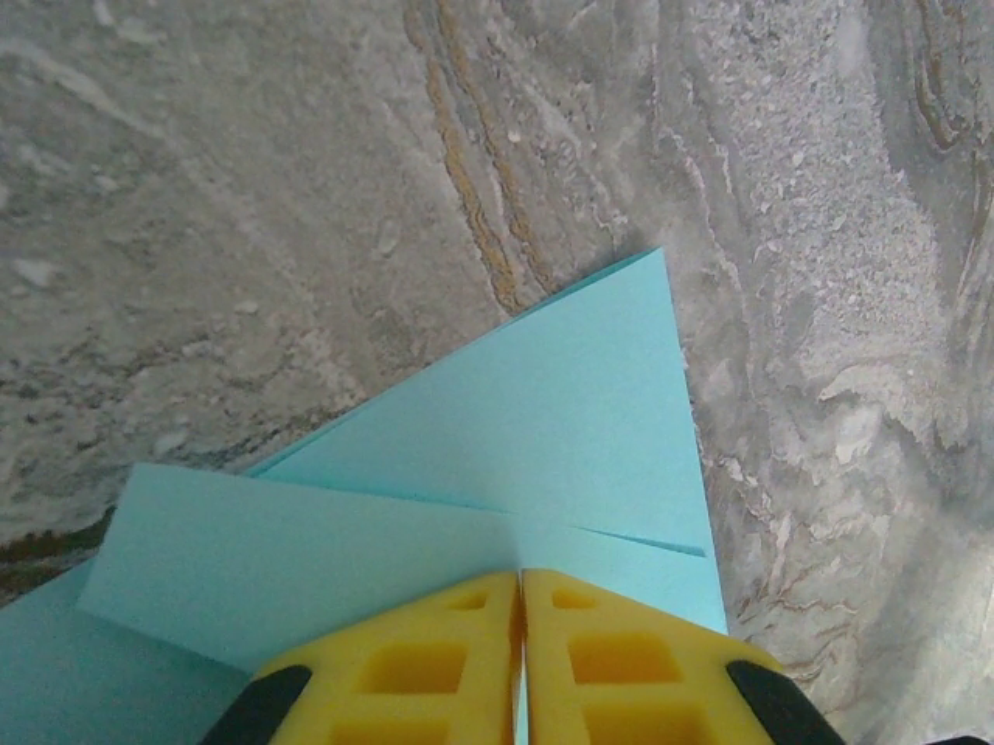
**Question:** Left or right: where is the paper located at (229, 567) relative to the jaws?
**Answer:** left

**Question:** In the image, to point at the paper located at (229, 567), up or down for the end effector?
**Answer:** up

